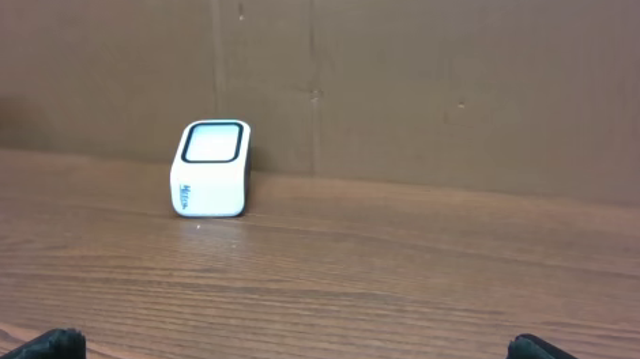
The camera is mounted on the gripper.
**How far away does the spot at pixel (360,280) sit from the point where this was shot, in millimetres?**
around 425 millimetres

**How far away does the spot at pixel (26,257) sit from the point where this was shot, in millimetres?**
around 453 millimetres

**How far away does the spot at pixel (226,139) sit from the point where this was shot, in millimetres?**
around 566 millimetres

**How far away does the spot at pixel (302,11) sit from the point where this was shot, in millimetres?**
around 579 millimetres

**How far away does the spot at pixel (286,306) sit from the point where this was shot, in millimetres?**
around 387 millimetres

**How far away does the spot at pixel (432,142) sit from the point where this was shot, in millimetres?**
around 605 millimetres

